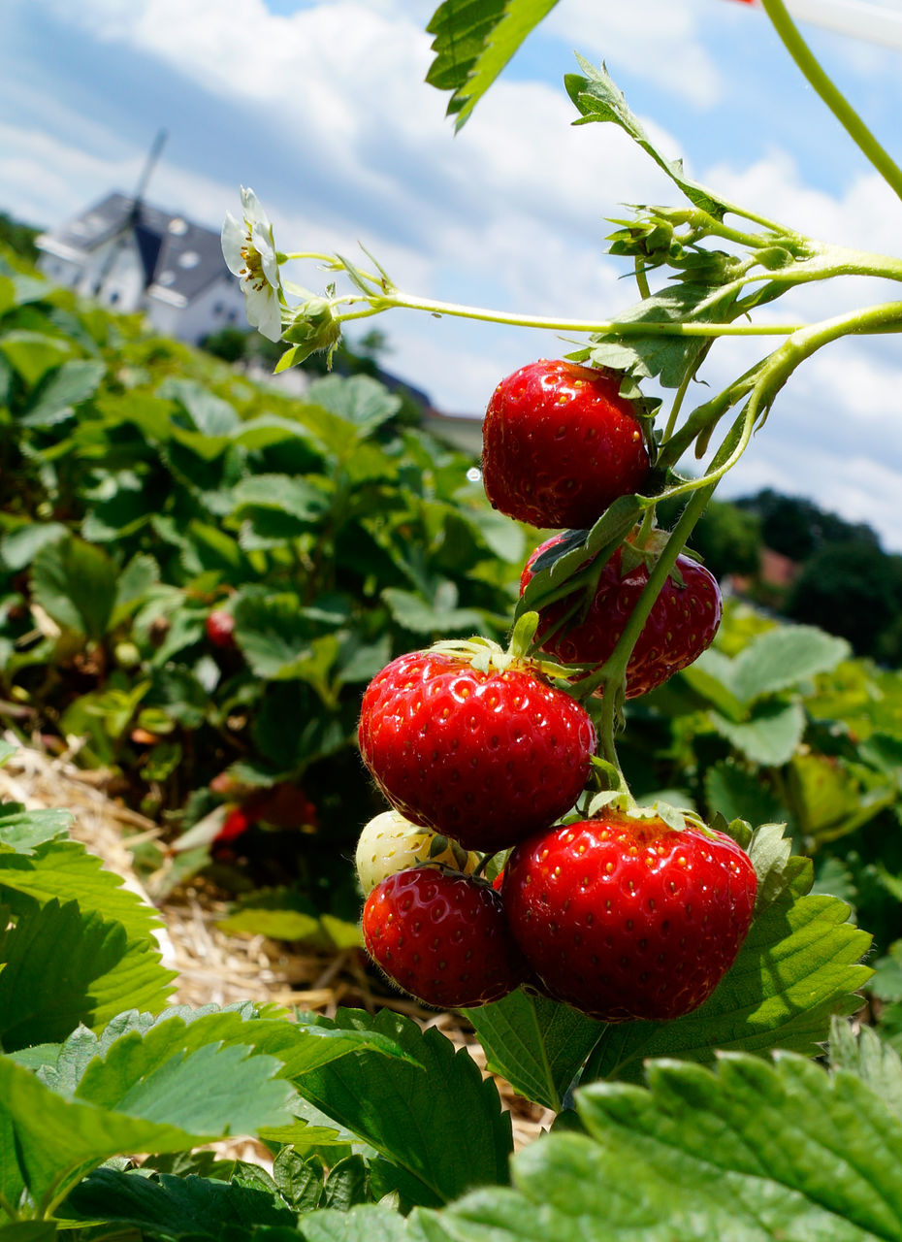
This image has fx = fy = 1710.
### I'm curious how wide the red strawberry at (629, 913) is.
Approx. 3.7 centimeters

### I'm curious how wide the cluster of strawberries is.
Approx. 6.2 centimeters

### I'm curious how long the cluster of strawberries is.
Approx. 9.7 centimeters

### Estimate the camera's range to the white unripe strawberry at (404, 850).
Approx. 29.5 centimeters

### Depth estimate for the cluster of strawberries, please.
Approx. 25.9 centimeters

